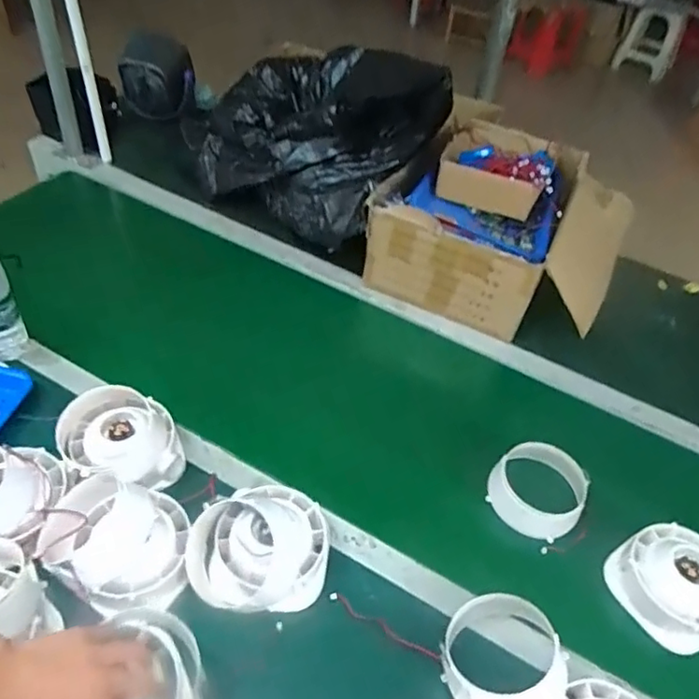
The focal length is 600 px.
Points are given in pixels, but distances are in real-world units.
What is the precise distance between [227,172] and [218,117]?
15.4 cm

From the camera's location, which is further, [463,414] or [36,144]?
[36,144]

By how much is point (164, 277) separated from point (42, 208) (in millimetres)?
291

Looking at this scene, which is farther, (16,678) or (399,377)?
(399,377)

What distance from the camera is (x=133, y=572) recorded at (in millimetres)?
659

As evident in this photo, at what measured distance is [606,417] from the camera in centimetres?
95.3

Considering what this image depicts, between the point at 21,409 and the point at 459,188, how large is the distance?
0.796 metres

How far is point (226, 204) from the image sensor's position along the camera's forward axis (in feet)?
3.852

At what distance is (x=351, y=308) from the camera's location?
1.114m

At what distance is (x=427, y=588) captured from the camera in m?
0.725

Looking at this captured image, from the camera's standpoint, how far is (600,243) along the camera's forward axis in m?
1.078

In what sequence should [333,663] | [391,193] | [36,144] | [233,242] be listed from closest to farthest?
1. [333,663]
2. [391,193]
3. [233,242]
4. [36,144]

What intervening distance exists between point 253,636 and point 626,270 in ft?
3.042

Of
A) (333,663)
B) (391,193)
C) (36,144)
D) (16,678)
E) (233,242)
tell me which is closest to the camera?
(16,678)

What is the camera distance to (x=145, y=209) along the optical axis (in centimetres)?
123.8

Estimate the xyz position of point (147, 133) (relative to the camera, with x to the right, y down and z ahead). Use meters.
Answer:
(-0.490, -0.524, 1.453)

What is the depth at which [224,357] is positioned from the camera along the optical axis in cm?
123.4

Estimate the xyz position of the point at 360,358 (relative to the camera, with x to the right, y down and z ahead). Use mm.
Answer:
(20, 17, 1138)

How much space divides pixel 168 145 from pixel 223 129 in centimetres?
37.4

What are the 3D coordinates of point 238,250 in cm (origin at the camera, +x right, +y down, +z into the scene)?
(-21.8, -19.4, 117.9)

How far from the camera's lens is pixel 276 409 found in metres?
1.212

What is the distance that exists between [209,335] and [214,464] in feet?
1.514

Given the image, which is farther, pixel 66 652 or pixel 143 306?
pixel 143 306
